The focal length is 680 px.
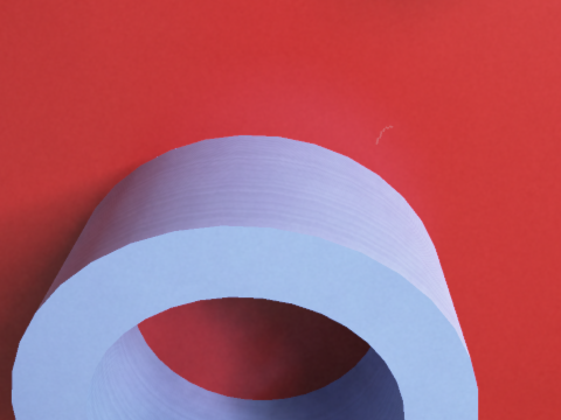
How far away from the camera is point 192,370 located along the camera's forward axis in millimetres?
215

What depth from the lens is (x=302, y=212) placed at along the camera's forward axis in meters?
0.143

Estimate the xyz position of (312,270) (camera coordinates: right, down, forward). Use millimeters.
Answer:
(7, 12, 139)

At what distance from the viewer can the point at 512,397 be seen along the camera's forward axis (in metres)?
0.217

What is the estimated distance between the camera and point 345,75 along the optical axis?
0.169m

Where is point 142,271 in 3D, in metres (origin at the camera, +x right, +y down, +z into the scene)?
(-0.029, 0.013, 0.140)

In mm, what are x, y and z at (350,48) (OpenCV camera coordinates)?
(17, -39, 165)

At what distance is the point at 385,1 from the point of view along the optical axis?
0.160 m

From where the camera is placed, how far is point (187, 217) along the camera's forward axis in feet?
0.459

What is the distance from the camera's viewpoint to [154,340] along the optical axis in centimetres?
21.0

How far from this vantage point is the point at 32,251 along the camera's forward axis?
196 millimetres

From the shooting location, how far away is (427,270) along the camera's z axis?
15.5 cm
